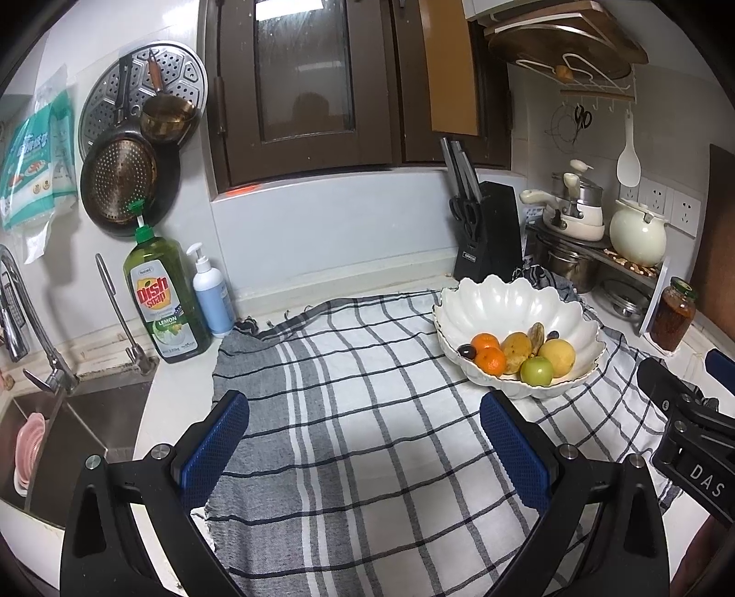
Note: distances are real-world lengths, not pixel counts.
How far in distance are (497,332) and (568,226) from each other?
0.34m

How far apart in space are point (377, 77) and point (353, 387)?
57.7 centimetres

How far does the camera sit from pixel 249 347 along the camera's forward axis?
459mm

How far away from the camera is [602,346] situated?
0.30m

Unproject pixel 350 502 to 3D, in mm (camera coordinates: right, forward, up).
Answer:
(-14, 244, -195)

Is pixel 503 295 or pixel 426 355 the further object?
pixel 503 295

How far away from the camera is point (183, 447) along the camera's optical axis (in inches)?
2.59

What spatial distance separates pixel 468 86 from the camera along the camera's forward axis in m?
0.54

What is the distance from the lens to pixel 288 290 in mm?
564

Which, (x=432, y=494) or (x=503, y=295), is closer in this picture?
(x=432, y=494)

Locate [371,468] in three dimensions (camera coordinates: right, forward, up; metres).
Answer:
(0.008, 0.278, -0.172)

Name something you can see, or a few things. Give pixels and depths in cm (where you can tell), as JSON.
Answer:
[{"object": "pump bottle", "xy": [212, 293], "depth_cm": 45.1}, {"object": "sink", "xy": [59, 441]}, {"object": "cloth", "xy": [344, 413], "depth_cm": 34.8}]

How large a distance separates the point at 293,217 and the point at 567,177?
53.2cm

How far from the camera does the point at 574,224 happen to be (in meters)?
0.50

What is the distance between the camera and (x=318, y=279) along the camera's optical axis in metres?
0.58

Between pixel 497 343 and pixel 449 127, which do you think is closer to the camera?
pixel 497 343

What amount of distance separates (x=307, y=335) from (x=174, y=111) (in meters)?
0.46

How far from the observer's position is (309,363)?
43.5 cm
